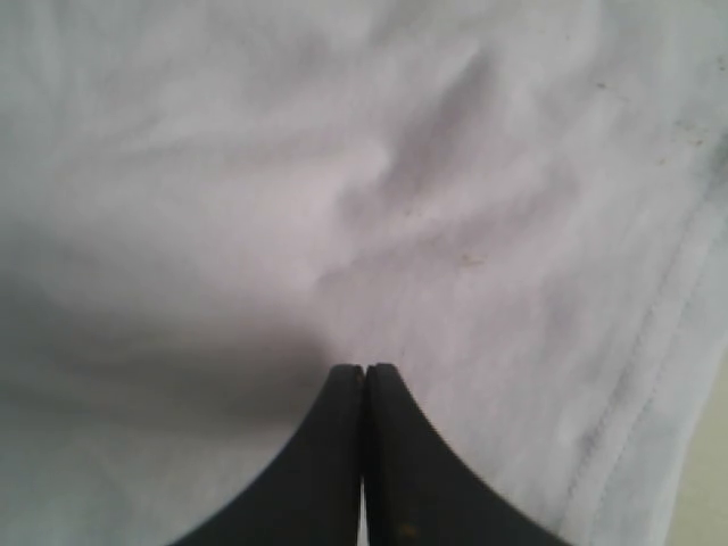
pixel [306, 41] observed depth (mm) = 143
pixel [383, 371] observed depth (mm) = 114
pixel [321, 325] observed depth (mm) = 145
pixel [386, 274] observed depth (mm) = 148
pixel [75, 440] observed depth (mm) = 142
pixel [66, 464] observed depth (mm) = 142
